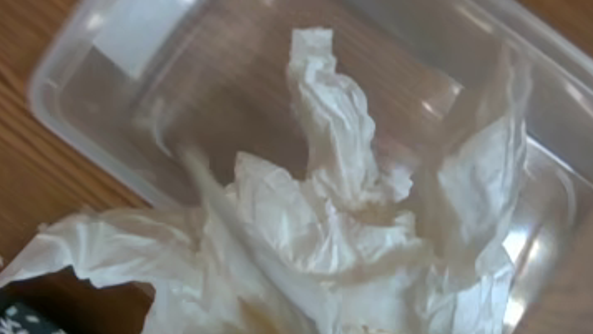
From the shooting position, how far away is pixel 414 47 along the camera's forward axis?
0.363m

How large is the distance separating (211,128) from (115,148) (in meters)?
0.061

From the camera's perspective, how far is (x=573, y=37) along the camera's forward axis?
1.193ft

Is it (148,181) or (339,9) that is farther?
(339,9)

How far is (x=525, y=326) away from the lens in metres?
0.344

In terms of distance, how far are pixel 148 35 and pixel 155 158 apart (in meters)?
0.078

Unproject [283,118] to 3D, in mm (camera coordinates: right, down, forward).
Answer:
(-8, -31, 362)

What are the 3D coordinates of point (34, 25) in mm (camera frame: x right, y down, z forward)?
(-170, -91, 373)

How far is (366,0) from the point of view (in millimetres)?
360

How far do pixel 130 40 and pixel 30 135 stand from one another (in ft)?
0.346

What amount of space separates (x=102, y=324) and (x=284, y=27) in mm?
227

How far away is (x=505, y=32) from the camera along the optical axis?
0.279m

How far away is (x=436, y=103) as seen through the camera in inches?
14.19

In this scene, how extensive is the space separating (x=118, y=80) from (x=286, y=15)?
0.117 m

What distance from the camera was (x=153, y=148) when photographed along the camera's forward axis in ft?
1.188

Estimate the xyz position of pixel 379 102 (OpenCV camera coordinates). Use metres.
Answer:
(0.056, -0.043, 0.361)

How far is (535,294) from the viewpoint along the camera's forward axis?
34.6 centimetres

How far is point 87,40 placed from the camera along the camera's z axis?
283 millimetres

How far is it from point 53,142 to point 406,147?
0.229m

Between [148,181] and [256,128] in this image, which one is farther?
[256,128]
